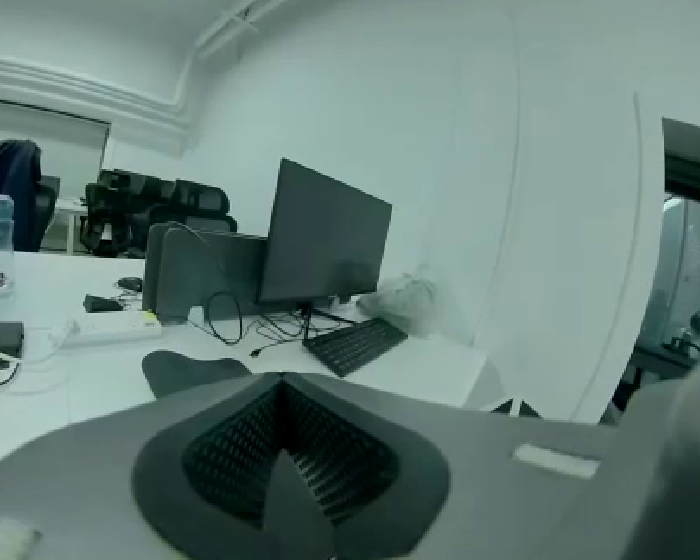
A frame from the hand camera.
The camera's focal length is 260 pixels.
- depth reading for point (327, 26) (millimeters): 1423
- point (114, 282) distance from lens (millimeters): 619
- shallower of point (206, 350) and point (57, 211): point (206, 350)
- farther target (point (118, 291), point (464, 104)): point (464, 104)
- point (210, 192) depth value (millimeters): 1191
